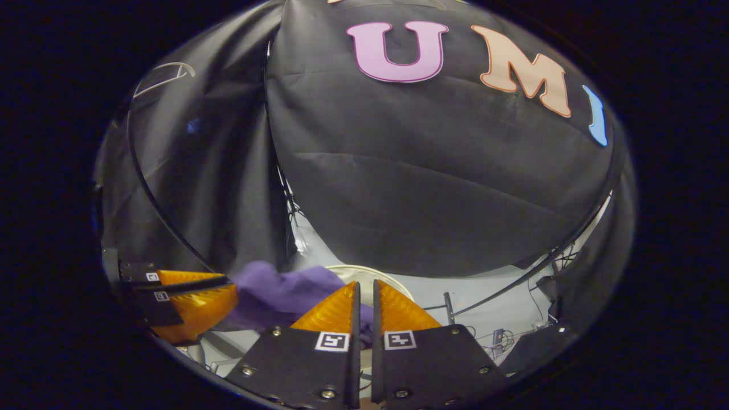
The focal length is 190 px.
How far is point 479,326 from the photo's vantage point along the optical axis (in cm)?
56.2

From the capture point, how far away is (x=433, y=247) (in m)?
0.73

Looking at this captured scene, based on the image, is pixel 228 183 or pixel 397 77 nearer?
pixel 397 77

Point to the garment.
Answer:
[285,290]

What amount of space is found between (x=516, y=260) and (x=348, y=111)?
1.08 metres

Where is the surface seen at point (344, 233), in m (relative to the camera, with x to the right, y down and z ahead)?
(-0.092, 0.121, 0.809)

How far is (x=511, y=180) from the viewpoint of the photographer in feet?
1.47

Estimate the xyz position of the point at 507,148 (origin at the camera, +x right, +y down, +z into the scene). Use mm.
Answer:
(434, -212, 398)

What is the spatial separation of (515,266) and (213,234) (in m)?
1.67

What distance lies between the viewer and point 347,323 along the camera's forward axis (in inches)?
3.18

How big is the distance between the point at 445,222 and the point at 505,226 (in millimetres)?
262

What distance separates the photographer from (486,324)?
1.826 feet

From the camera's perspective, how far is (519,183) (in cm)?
44.1

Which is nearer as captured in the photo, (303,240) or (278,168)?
(278,168)

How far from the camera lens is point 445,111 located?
0.41 meters

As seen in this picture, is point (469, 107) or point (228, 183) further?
point (228, 183)

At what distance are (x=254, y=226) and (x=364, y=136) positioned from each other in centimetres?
57.8

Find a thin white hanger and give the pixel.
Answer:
[162, 77]

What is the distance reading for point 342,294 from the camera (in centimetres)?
11.3
